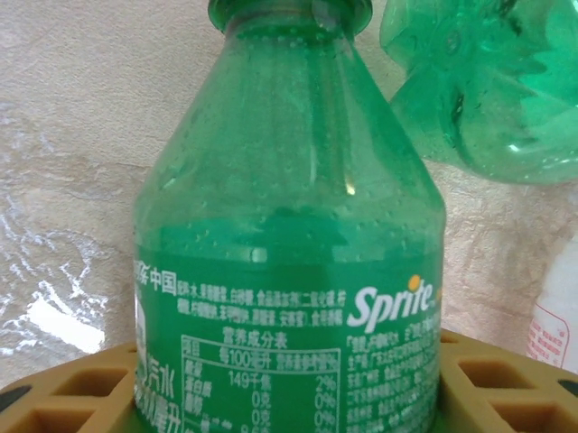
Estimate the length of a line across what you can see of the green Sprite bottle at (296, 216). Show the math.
Actual size ≈ 5.8 cm
Endpoints: (134, 216), (445, 216)
Apparent size = 445 − 134 = 311 px
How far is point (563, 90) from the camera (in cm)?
6.1
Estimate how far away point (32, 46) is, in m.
0.090
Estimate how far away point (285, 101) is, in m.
0.061
